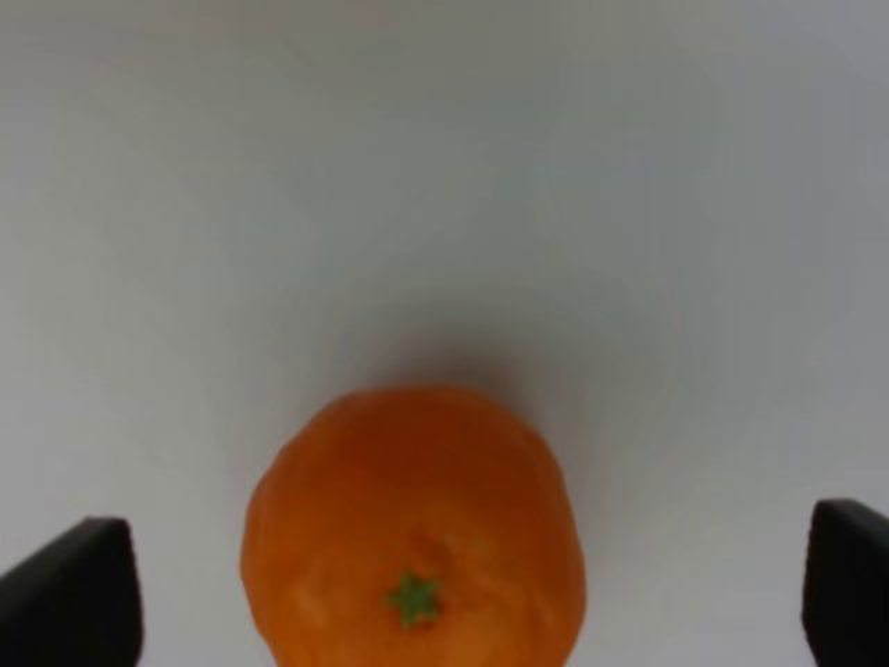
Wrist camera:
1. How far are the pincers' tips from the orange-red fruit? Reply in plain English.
Estimated at 5.1 centimeters.
